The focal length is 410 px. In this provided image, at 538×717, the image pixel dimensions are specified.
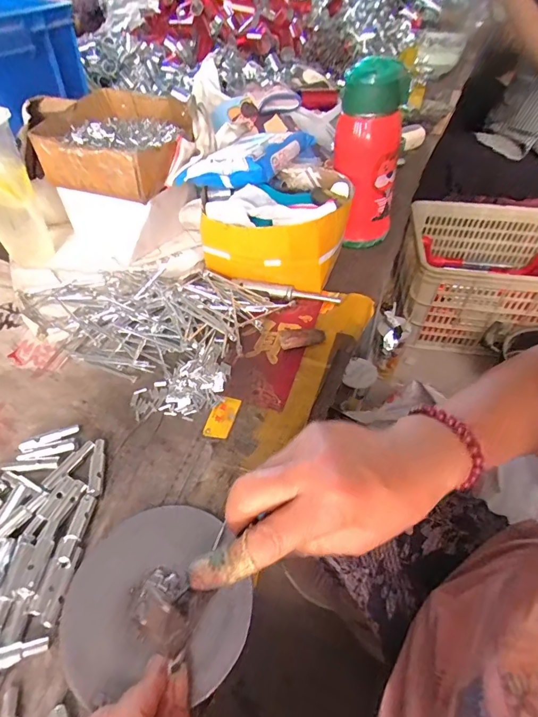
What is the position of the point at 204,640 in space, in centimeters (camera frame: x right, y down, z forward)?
(-4.2, 18.4, 26.4)

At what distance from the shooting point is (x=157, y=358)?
1.445 feet

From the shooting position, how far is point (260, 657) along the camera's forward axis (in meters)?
0.721

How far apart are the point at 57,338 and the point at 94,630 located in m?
0.315

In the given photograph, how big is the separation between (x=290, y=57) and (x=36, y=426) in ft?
2.987

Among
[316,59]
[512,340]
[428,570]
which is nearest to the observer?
[428,570]

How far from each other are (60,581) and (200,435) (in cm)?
15.0

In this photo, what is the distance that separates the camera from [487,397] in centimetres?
32.2

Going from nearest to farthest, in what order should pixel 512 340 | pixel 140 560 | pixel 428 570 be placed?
pixel 140 560
pixel 428 570
pixel 512 340

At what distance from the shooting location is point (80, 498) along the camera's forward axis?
13.10 inches

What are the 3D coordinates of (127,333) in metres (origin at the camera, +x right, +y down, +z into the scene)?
(-0.160, -0.028, 0.459)

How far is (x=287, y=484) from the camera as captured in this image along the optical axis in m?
0.235

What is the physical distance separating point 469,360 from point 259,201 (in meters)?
0.955

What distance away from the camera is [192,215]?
0.582 m

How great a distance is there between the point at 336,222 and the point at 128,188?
9.73 inches

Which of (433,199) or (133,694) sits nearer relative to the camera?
(133,694)

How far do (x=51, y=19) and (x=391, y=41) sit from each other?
1.087 m

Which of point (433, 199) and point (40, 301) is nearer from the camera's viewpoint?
point (40, 301)

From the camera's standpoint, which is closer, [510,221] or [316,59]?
[316,59]

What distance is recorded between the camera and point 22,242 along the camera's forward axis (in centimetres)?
55.2

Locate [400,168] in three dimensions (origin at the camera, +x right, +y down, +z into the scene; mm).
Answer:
(231, -334, 713)

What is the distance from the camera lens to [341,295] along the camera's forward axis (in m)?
0.488

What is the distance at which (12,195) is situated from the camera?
1.653 ft
